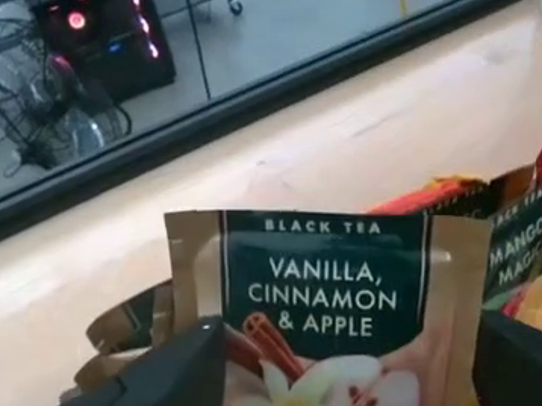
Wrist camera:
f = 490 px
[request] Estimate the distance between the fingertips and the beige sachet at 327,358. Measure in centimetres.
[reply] ~1.4 cm
